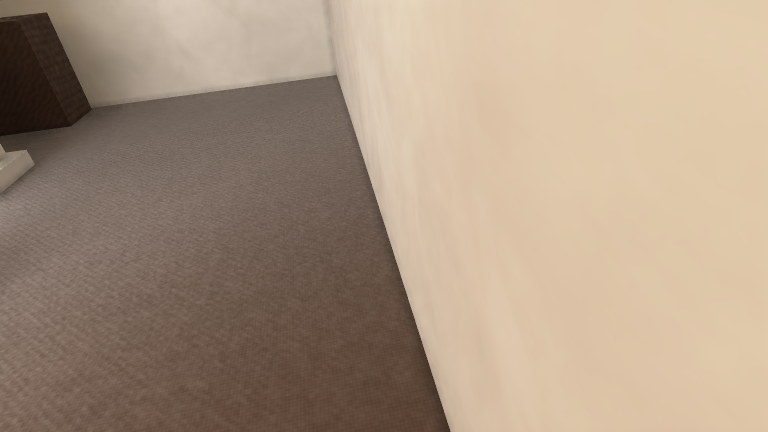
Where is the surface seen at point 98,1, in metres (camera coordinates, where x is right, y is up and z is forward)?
(-2.145, 1.611, 3.279)

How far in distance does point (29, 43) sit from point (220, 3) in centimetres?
131.1

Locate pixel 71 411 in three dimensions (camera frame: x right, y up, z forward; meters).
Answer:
(-0.847, -0.530, 1.183)

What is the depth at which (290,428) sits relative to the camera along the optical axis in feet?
3.563

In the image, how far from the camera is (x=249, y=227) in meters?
1.882

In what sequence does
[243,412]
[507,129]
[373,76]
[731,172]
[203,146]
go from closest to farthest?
[731,172]
[507,129]
[243,412]
[373,76]
[203,146]

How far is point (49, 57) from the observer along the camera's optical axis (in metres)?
3.155

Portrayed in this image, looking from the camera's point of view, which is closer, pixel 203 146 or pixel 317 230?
pixel 317 230

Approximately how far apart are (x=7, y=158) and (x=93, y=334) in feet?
6.035

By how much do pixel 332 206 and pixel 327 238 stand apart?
0.247 meters

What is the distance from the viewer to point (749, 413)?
0.205m

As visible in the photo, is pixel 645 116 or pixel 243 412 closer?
pixel 645 116

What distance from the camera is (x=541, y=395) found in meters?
0.451

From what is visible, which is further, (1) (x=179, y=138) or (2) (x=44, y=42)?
(2) (x=44, y=42)

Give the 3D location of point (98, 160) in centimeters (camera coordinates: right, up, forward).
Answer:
(-174.7, 34.0, 267.0)

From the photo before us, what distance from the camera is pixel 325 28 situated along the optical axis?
11.960ft

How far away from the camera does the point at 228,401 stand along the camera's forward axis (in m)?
1.166

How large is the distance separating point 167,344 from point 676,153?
146.6 centimetres

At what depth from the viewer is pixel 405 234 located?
1247 mm

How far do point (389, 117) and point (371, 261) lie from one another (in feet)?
2.028

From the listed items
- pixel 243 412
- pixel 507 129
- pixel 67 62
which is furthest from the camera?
pixel 67 62

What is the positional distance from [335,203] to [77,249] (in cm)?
110.8

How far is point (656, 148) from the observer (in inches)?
9.26
